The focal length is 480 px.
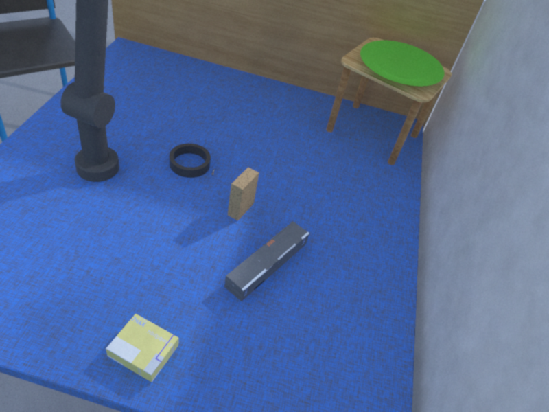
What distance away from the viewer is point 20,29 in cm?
217.7

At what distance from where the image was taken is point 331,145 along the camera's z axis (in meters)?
1.26

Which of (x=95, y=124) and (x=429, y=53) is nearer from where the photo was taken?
(x=95, y=124)

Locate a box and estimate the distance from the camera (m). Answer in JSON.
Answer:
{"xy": [242, 193], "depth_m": 0.969}

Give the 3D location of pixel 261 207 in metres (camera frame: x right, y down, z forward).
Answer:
(-0.030, 0.002, 1.065)

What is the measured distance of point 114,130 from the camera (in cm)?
116.6

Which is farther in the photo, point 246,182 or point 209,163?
point 209,163

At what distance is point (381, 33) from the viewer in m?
1.27

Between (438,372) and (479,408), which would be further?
(438,372)

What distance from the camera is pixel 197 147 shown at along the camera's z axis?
113.5cm

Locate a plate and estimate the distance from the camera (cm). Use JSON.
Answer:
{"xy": [402, 62], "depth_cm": 118.5}

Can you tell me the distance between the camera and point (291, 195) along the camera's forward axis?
3.627 ft

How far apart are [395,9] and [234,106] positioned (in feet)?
1.60

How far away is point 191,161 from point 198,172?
5.8 cm

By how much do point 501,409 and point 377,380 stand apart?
290 millimetres

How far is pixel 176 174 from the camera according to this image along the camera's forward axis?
109.3 cm

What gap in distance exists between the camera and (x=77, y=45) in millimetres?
864

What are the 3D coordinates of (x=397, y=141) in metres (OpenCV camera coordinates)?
(0.309, -0.162, 1.191)

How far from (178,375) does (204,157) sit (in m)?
0.53
